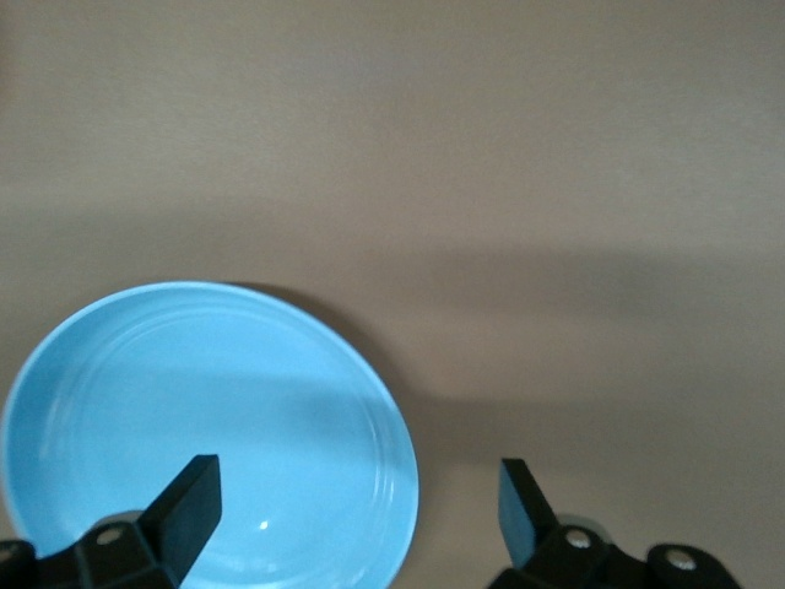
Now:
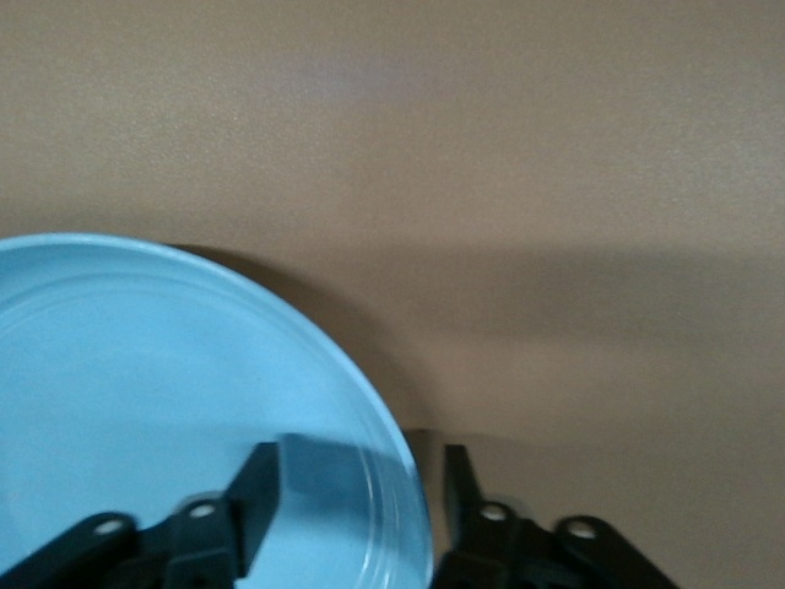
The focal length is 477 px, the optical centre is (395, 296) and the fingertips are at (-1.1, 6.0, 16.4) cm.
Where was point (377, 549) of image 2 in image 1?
[382, 467]
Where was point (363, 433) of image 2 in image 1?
[358, 388]
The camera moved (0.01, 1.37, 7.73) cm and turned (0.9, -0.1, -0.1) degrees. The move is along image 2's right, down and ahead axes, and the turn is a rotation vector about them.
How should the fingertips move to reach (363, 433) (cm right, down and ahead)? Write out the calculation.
Match in image 1: (358, 388)
Lens distortion: too large to triangulate
Depth ≈ 15.0 cm
Right of the camera = (x - centre x) × depth / focal length = (363 - 395) × 15.0 / 477 = -1.0 cm
Down from the camera = (y - centre y) × depth / focal length = (433 - 296) × 15.0 / 477 = 4.3 cm
From the fingertips = (right, down, depth) - fingertips = (-1.0, 4.3, 15.0) - (-1.1, 6.0, 16.4) = (0.1, -1.7, -1.4) cm
If I closed now, would that point be between the fingertips? maybe
